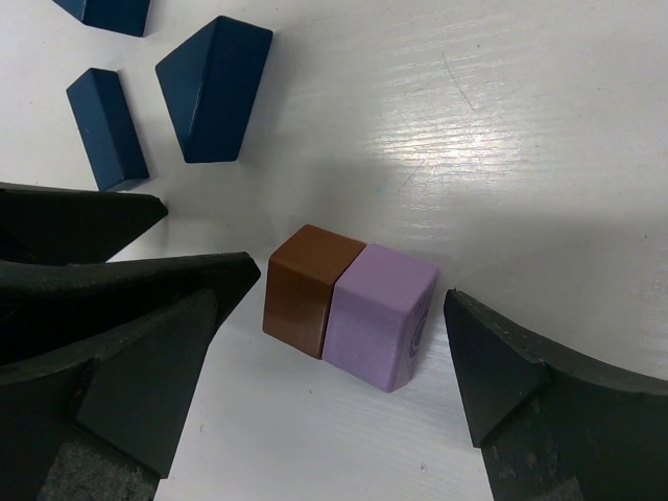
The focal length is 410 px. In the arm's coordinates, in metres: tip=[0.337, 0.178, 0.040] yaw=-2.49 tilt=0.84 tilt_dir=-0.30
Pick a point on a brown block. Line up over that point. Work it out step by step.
Brown block: pixel (303, 286)
Spot straight below the gripper: (327, 300)
Error right in the picture ≈ -0.009 m
Error up in the picture ≈ 0.004 m
Picture right, in the arm's axes = (cos(yaw), sin(yaw)) = (cos(-2.49), sin(-2.49)) = (-0.795, -0.606)
Picture up, in the arm's axes = (-sin(yaw), cos(yaw)) = (0.606, -0.795)
Move = error right · picture right + error up · picture up = -0.009 · (-0.795, -0.606) + 0.004 · (0.606, -0.795) = (0.010, 0.002) m
New position = tip + move = (0.337, 0.178) + (0.010, 0.002) = (0.347, 0.180) m
Distance to move = √(0.010² + 0.002²) = 0.010 m
Lined up before moving (within 0.02 m)? 0.010 < 0.02, so yes
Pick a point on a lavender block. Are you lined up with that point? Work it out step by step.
Lavender block: pixel (375, 313)
Spot straight below the gripper: (327, 300)
Error right in the picture ≈ 0.020 m
Error up in the picture ≈ 0.000 m
Picture right, in the arm's axes = (cos(yaw), sin(yaw)) = (cos(-2.49), sin(-2.49)) = (-0.795, -0.606)
Picture up, in the arm's axes = (-sin(yaw), cos(yaw)) = (0.606, -0.795)
Move = error right · picture right + error up · picture up = 0.020 · (-0.795, -0.606) + 0.000 · (0.606, -0.795) = (-0.016, -0.012) m
New position = tip + move = (0.337, 0.178) + (-0.016, -0.012) = (0.321, 0.166) m
Distance to move = √((-0.016)² + (-0.012)²) = 0.02000 m
Lined up (within 0.02 m)? 0.02000 ≥ 0.02, so no
